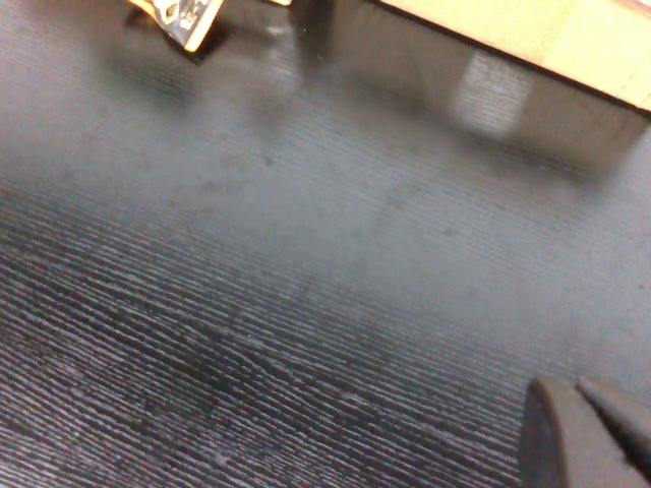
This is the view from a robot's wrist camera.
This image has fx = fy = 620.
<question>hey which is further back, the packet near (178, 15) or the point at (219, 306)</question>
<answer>the packet near (178, 15)</answer>
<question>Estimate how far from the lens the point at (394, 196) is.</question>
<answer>45.0 centimetres</answer>
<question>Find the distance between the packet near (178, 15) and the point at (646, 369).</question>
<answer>42.2 centimetres</answer>
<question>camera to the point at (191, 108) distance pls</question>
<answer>46.6 centimetres</answer>
